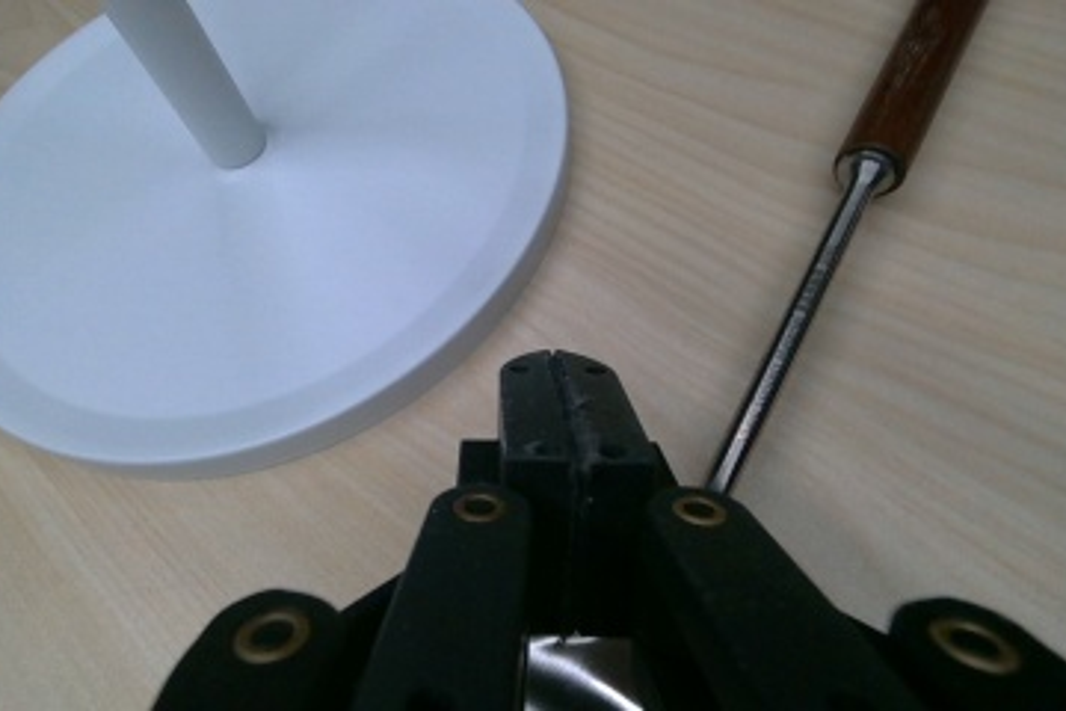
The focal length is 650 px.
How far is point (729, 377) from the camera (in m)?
0.16
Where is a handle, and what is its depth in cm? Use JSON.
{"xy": [904, 96], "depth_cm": 16.4}
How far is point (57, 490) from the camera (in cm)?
17.4
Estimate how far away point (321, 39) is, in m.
0.23
